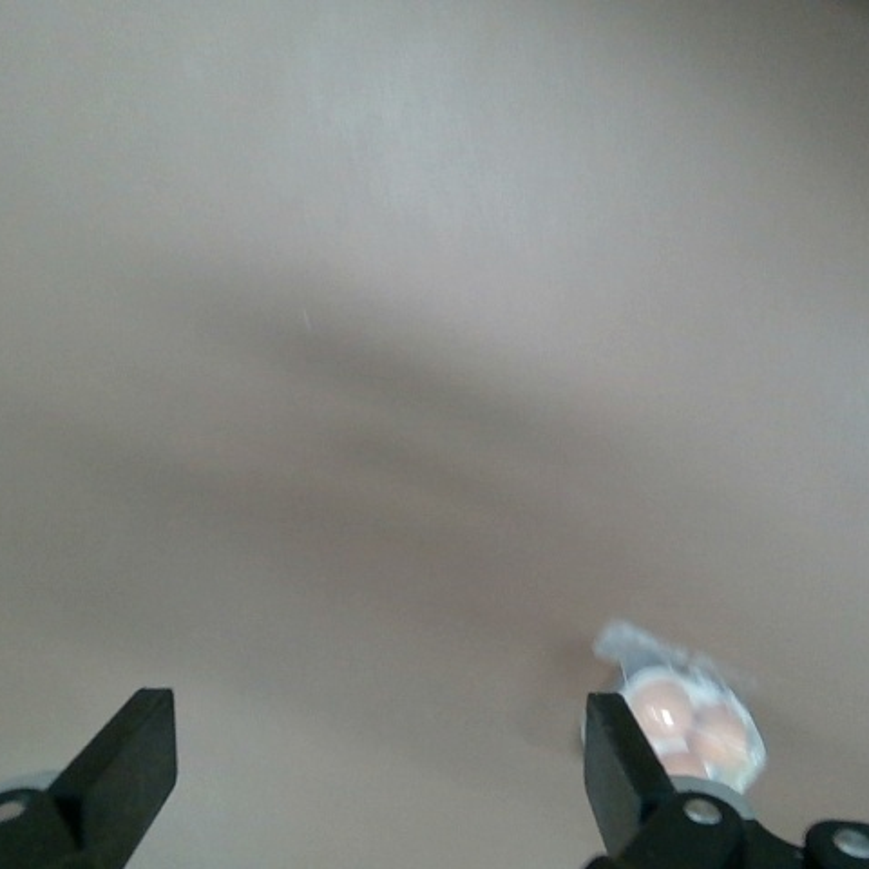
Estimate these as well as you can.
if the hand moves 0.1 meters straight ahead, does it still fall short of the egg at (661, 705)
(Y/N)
Y
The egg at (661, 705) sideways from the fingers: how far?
The lateral move that lines the hand up with the egg at (661, 705) is 17.4 centimeters to the right.
